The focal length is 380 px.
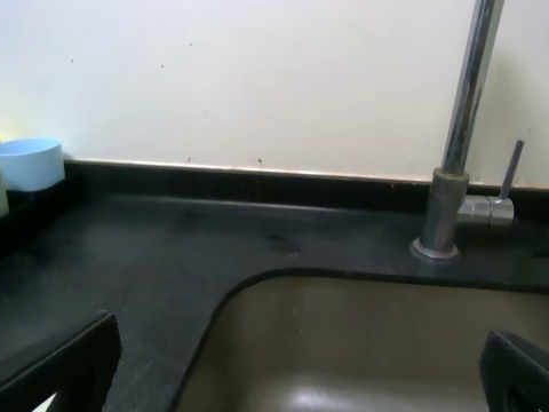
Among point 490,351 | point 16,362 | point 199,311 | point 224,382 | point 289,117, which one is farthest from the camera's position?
point 289,117

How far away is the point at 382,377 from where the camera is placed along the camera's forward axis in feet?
1.50

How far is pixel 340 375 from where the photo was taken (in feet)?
1.52

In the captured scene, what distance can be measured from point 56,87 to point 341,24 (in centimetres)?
38.6

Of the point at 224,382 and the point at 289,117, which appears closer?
the point at 224,382

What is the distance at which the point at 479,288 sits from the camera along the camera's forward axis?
387mm

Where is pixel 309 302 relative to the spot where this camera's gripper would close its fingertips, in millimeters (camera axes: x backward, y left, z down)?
(-324, -33, 78)

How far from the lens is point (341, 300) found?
16.38 inches

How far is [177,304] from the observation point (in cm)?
36.1

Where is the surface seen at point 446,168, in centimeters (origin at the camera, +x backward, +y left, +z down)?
(-39.1, -18.6, -4.0)

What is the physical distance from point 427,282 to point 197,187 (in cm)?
33.2

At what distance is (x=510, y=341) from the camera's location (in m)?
0.08

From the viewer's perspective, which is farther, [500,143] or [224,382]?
[500,143]

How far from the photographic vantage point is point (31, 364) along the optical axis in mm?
70

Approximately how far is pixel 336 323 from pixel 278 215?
0.548 feet

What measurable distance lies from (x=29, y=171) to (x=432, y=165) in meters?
0.52

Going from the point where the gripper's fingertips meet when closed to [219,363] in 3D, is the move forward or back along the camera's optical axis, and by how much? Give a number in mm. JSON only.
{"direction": "forward", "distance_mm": 256}

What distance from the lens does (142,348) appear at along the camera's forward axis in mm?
310

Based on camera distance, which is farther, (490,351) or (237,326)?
(237,326)

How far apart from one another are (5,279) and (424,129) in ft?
1.67

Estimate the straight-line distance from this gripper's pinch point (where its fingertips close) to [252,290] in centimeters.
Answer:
30.2

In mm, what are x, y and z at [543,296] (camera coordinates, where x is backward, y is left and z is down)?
(-377, -287, 97)

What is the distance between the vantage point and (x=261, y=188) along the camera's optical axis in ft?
1.74

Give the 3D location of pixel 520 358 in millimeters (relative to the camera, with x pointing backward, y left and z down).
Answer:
(-78, -54, 34)

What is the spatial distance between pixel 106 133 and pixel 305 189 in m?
0.29

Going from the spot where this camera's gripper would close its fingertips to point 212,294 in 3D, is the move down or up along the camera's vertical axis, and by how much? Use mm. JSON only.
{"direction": "down", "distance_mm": 56}

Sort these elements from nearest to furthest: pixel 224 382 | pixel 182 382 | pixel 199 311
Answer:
1. pixel 182 382
2. pixel 199 311
3. pixel 224 382
